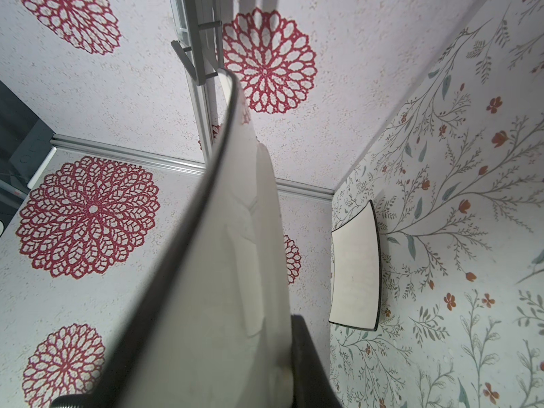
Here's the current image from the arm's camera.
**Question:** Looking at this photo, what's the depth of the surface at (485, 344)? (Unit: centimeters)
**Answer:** about 22.0 cm

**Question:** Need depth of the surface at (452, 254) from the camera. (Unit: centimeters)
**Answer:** about 27.1 cm

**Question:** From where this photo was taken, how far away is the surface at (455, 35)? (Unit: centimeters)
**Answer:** about 32.2 cm

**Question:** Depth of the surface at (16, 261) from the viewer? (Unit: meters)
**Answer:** about 0.632 m

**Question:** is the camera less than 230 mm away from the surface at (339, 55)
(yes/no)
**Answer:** no

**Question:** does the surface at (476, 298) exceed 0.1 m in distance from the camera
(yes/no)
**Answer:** yes

